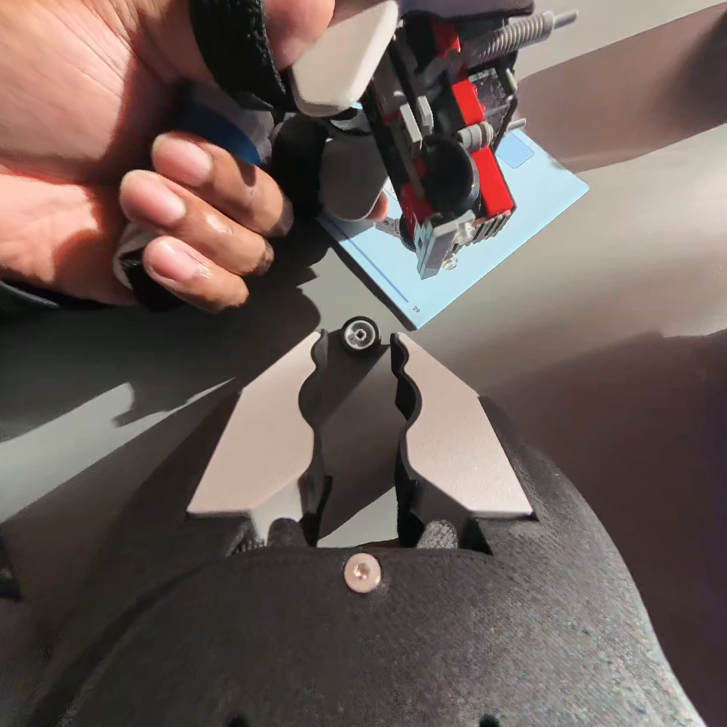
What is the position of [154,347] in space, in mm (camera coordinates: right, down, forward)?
(-113, -9, 165)

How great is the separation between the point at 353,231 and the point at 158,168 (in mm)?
96

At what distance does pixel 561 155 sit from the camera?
0.574ft

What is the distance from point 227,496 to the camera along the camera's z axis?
6.5cm

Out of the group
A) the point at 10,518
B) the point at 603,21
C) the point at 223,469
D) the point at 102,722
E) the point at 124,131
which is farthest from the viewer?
the point at 603,21

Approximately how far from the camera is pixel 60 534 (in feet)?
0.477

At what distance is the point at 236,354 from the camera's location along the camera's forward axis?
6.34 inches

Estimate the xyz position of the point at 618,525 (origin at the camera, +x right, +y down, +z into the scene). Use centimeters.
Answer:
(11.1, 7.1, 13.3)

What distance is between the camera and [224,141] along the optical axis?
111 mm

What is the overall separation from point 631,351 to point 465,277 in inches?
3.43

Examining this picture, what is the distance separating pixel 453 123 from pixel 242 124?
3.08 inches

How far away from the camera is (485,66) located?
0.108 m

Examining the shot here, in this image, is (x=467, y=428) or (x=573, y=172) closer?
(x=467, y=428)

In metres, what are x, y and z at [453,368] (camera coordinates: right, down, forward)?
(0.045, 0.003, 0.153)

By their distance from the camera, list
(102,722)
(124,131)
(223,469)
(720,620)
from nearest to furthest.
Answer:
(102,722)
(223,469)
(124,131)
(720,620)

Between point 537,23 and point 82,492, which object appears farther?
point 82,492

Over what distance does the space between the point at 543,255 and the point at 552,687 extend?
0.174 metres

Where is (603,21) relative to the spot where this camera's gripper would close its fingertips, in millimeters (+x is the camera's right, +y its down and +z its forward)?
(154, -203, 41)

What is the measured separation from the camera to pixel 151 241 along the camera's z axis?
0.327 feet

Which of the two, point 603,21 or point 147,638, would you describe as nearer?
point 147,638

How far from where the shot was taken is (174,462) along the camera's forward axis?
72 mm

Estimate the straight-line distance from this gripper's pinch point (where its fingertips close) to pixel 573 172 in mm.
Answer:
153

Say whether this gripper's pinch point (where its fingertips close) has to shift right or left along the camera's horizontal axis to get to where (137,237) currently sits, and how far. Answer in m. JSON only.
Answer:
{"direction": "left", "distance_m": 0.079}

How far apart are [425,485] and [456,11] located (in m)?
0.146

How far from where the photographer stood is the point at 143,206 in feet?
0.311

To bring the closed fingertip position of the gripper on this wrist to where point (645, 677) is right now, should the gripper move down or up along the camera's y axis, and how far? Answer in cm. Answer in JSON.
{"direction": "down", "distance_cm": 6.0}

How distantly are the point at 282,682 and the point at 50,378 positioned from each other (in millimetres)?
203
